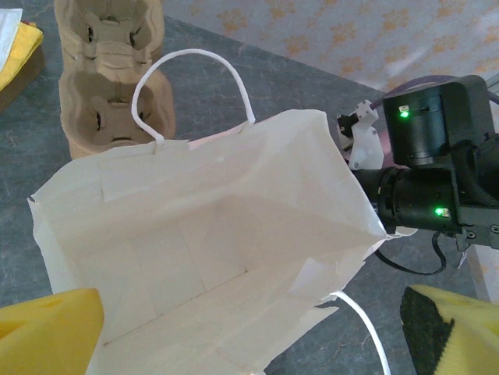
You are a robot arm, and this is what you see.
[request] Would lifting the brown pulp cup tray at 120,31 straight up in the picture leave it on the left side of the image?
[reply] yes
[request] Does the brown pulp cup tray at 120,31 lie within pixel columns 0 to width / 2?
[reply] yes
